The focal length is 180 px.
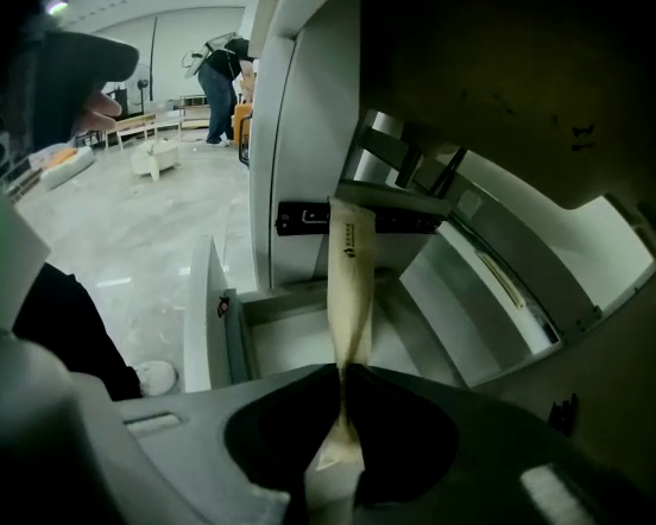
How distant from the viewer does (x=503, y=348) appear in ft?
0.921

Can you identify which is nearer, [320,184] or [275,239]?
[320,184]

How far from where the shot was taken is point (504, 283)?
0.329 m

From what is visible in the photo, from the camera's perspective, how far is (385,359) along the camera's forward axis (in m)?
0.216

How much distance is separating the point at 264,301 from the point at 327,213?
0.385ft

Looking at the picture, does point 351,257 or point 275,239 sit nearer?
point 351,257

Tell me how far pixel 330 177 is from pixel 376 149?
592 millimetres

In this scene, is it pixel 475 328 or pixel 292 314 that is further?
pixel 475 328

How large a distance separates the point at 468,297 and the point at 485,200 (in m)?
0.244

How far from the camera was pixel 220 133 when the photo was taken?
1.802 m

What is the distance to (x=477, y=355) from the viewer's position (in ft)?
1.089

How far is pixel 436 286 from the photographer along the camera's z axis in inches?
18.31

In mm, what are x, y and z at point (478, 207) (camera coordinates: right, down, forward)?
(320, -126, 309)

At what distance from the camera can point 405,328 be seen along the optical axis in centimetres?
23.6

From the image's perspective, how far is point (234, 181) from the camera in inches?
49.74

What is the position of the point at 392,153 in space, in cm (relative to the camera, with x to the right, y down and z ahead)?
(20.1, -35.5, 51.8)

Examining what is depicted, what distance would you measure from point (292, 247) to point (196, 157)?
218.5 centimetres
